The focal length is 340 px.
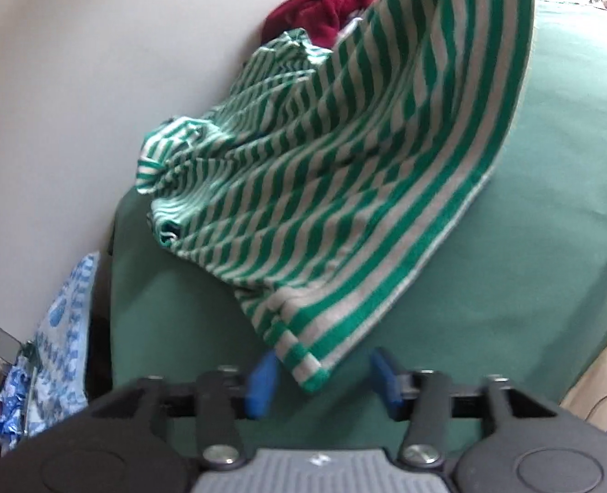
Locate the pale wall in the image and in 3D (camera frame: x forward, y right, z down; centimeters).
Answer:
[61,104], at (53.8, -50.8, -30.8)

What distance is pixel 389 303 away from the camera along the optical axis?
0.167 meters

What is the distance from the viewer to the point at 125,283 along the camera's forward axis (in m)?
0.394

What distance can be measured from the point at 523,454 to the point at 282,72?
1.822ft

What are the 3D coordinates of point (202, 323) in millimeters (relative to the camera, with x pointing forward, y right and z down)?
(250, -78, 58)

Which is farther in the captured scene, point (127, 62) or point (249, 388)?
point (127, 62)

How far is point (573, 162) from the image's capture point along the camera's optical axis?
157 mm

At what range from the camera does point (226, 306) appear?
24.4 centimetres

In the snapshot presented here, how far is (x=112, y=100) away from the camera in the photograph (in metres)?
0.598

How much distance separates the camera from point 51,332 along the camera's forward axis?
1.740 ft

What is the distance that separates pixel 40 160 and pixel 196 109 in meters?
0.373

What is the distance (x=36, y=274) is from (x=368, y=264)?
32.75 inches

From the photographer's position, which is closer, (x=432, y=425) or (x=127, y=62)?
(x=432, y=425)

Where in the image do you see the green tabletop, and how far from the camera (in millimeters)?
[564, 173], 157 millimeters

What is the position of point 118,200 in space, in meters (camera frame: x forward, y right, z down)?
(0.694, -0.421, -0.113)

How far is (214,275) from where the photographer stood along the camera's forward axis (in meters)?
0.268

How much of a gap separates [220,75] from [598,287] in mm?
773

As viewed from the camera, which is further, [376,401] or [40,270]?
[40,270]

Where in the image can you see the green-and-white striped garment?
[335, 187]

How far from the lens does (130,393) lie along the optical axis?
0.274 ft
